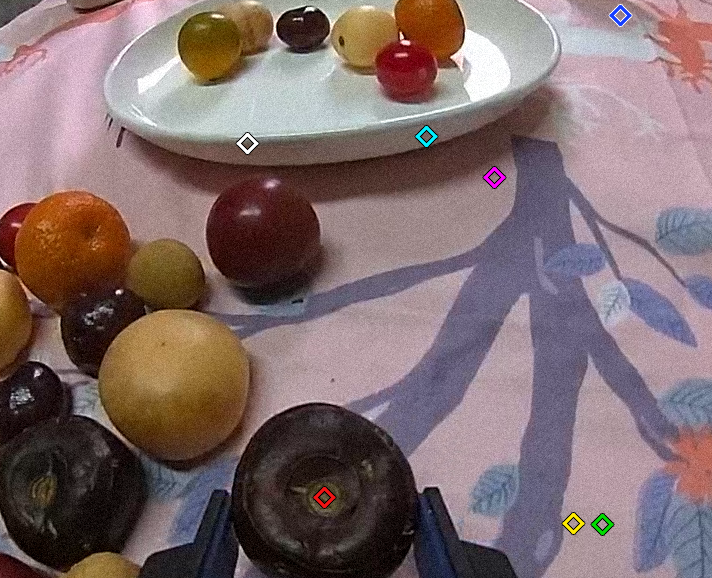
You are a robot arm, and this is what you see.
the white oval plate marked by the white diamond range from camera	0.206 m
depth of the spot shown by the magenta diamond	0.232 m
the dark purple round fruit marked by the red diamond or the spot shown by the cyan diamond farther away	the spot shown by the cyan diamond
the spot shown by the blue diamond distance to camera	0.366 m
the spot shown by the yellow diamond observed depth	0.129 m
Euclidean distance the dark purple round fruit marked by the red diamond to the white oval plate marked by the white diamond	0.146 m
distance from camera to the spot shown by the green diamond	0.127 m
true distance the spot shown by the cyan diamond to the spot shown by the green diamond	0.159 m
